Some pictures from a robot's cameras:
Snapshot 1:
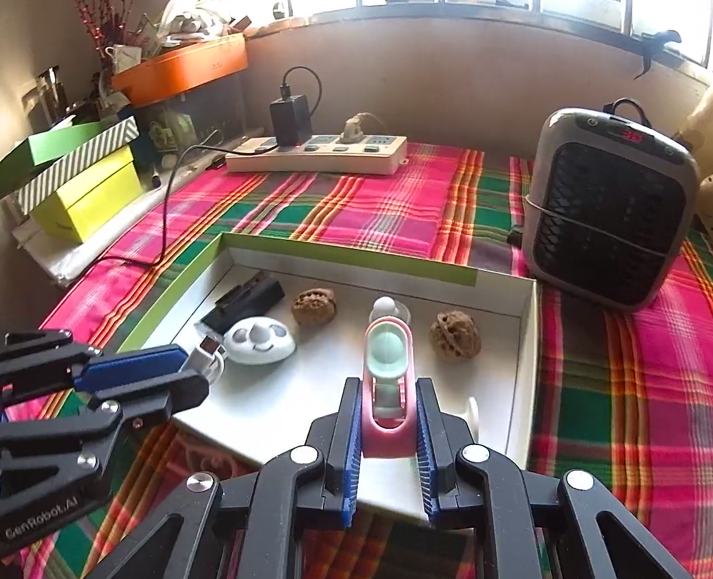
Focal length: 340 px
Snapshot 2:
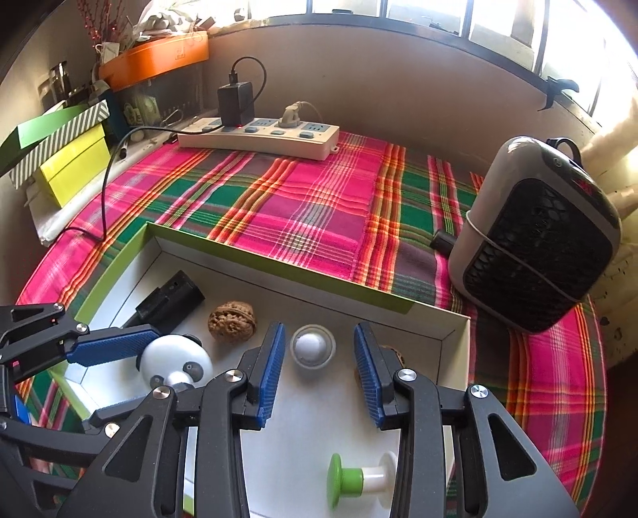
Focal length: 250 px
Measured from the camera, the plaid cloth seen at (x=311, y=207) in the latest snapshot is 23 cm away.
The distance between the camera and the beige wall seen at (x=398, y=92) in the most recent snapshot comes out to 32 cm.
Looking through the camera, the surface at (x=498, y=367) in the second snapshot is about 14 cm away.
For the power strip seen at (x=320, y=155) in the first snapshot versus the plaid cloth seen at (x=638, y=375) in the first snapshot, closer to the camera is the plaid cloth.
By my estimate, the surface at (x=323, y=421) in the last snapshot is 12 cm from the camera.
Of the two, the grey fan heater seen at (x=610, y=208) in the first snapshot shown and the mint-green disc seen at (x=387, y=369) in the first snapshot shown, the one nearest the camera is the mint-green disc.
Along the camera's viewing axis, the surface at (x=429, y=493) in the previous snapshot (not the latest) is 7 cm out.
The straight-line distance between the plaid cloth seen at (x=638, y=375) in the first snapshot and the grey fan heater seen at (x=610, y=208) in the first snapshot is 11 cm.
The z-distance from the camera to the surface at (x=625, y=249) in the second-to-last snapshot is 17 cm.
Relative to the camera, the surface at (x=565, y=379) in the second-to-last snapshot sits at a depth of 18 cm.
